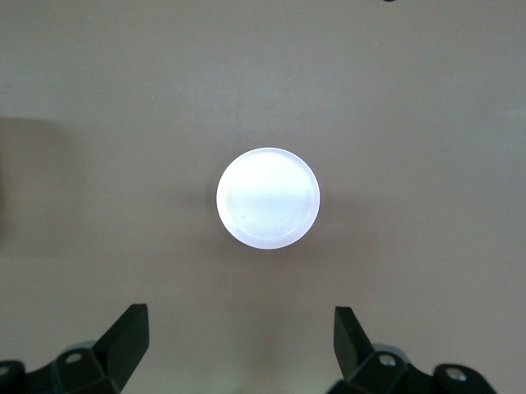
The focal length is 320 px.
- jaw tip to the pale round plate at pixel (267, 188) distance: 428 mm
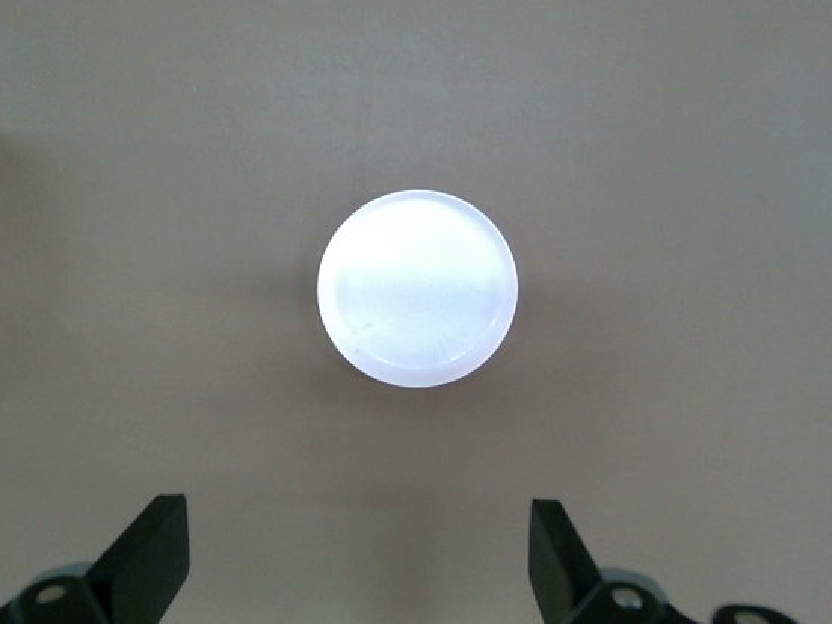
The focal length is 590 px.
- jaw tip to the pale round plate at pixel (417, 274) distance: 400 mm
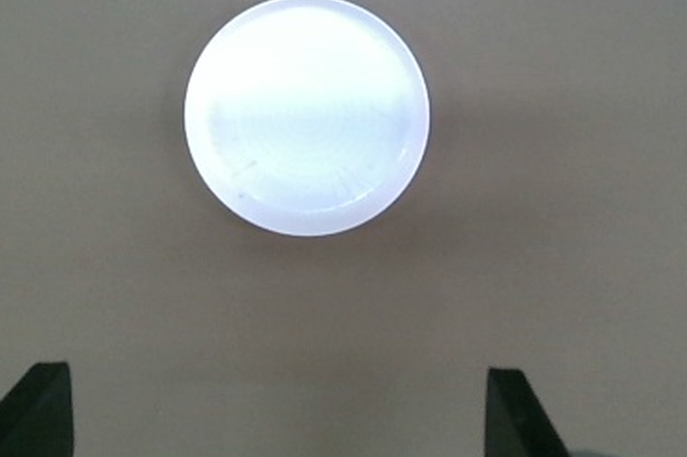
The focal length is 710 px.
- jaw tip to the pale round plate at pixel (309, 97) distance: 395 mm
